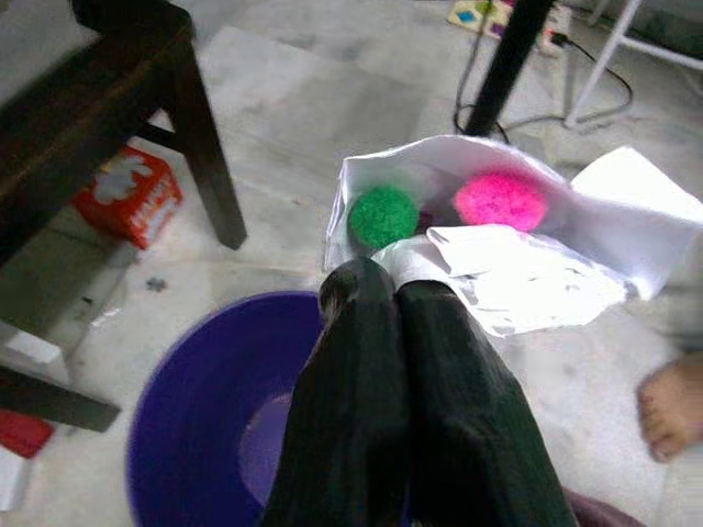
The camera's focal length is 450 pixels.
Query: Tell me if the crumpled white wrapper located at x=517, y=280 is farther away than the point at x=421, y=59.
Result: no
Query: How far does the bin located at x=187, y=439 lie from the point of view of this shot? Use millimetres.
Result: around 469 millimetres
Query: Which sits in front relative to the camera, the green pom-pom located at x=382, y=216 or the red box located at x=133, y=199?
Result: the green pom-pom
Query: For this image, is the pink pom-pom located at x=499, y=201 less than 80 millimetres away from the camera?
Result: no
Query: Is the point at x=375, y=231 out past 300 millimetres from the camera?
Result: no
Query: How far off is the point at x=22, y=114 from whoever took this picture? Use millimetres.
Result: around 357 millimetres
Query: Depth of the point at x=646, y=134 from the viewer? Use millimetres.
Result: around 979 millimetres
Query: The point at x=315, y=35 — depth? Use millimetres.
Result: around 1035 millimetres
